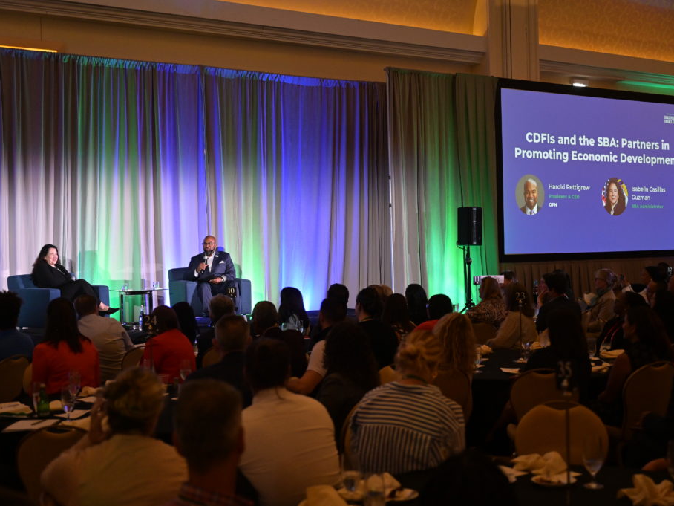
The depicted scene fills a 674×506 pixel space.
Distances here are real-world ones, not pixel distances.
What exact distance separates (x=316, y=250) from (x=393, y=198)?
1.38m

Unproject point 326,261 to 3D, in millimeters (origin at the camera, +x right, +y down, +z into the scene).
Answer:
(-154, 117, 10577)

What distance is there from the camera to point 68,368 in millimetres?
4214

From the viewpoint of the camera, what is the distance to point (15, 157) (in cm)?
867

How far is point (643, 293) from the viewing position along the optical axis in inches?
326

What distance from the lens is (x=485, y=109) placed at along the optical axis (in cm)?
1133

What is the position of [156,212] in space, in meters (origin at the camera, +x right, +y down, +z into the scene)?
(-2.35, -0.53, 9.57)

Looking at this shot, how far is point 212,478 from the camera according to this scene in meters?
1.74

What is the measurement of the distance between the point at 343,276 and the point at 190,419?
8975mm

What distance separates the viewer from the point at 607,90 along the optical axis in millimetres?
12318

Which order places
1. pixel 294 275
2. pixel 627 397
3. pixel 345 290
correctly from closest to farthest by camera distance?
pixel 627 397
pixel 345 290
pixel 294 275

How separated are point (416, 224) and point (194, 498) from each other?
9396 millimetres

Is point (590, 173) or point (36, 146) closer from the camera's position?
point (36, 146)

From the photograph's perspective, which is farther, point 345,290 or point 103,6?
point 103,6

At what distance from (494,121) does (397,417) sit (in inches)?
374

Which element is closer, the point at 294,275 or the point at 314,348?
the point at 314,348

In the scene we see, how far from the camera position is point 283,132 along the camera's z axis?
10.3 metres

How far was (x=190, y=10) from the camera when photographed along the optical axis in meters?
9.45

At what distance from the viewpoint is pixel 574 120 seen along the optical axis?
1199 cm

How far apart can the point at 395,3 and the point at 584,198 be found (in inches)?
172

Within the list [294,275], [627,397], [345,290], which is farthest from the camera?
[294,275]

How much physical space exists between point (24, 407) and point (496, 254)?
8.72 m

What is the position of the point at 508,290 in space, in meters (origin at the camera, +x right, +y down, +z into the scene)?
(1.28, 0.28, 5.55)
